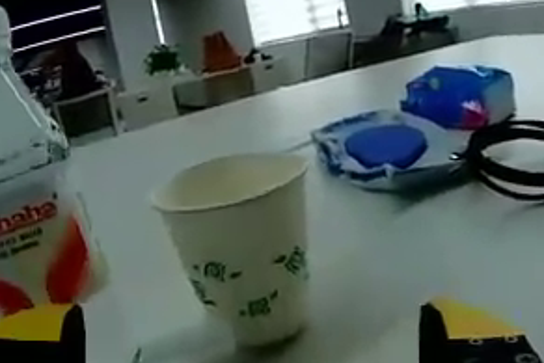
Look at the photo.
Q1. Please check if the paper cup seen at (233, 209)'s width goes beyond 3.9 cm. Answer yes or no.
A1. Yes

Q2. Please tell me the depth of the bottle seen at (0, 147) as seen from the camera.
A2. I'd say 11.8 cm.

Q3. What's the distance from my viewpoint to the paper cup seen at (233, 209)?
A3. 15.5 cm.

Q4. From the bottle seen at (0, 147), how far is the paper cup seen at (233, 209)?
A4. They're about 9.3 cm apart.

